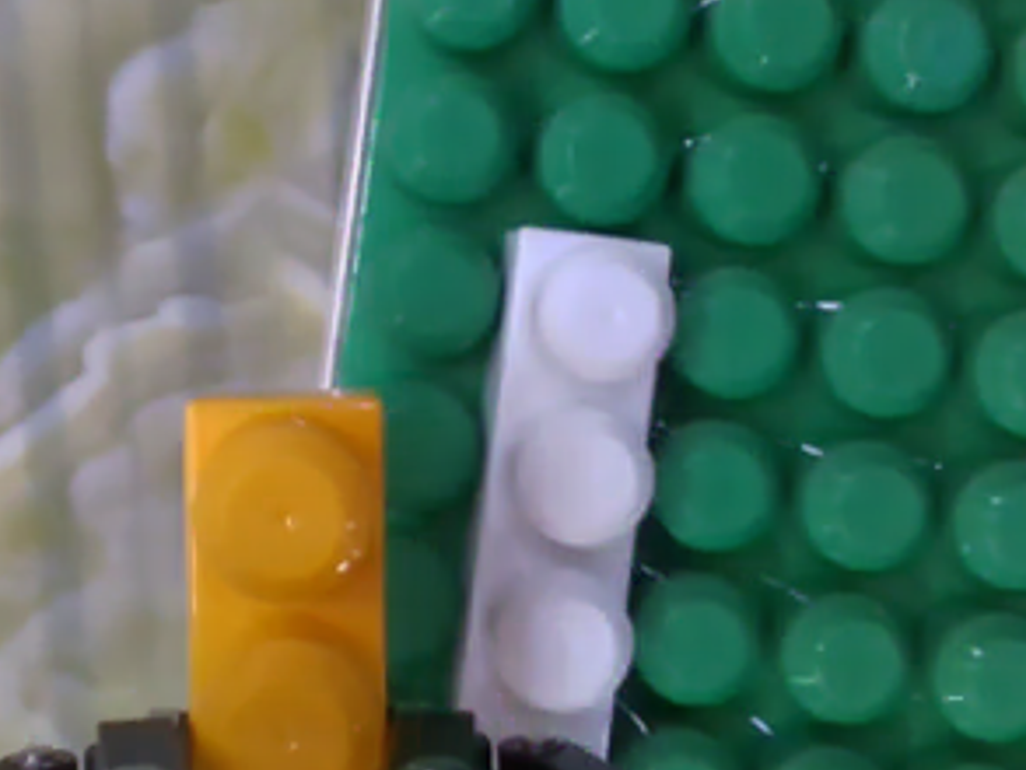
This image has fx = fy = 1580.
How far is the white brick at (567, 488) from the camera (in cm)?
30.6
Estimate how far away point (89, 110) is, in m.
0.374
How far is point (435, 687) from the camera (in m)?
0.319
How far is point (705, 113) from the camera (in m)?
0.324
